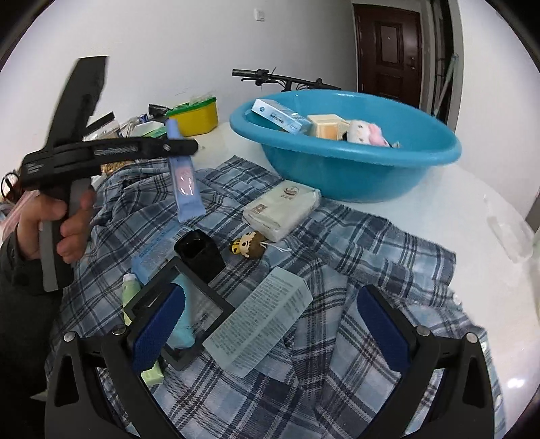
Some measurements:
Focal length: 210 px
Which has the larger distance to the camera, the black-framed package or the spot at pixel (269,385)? The black-framed package.
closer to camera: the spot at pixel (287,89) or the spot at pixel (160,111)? The spot at pixel (160,111).
